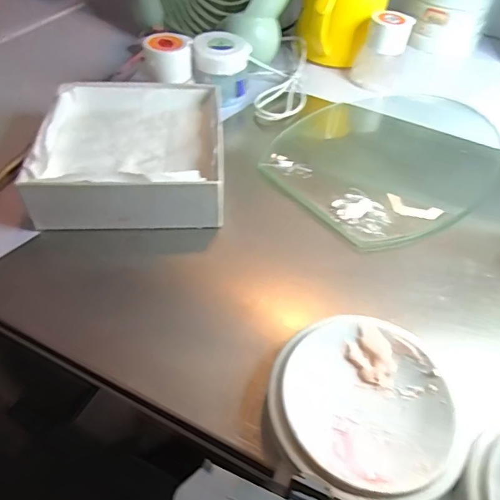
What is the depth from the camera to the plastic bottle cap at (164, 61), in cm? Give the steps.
Opposite edges: (167, 32), (167, 83)
True span parallel to the image plane ≈ 4.2 cm
Span in pixels = 83 - 32 = 51 px
Focal length ≈ 440 px
Distance from the camera = focal length · true span / span in pixels = 440 · 4.2 / 51 = 36.2 cm
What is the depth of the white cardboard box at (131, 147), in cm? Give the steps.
Opposite edges: (15, 179), (223, 179)
True span parallel to the image plane ≈ 15.4 cm
Span in pixels = 223 - 15 = 208 px
Distance from the camera = focal length · true span / span in pixels = 440 · 15.4 / 208 = 32.6 cm
